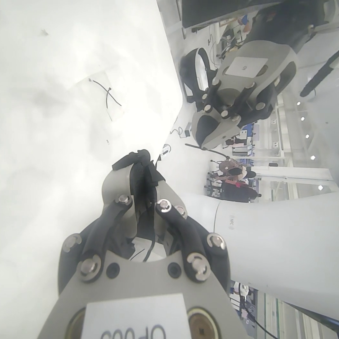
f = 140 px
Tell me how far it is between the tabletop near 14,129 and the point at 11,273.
Approximately 21.9 cm.

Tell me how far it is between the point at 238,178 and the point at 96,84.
Approximately 444.5 cm.

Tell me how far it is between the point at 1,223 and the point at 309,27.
Approximately 42.5 cm.

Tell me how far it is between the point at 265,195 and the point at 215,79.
Approximately 567.2 cm.

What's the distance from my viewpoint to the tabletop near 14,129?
17.8 cm from the camera.

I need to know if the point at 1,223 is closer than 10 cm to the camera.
nope

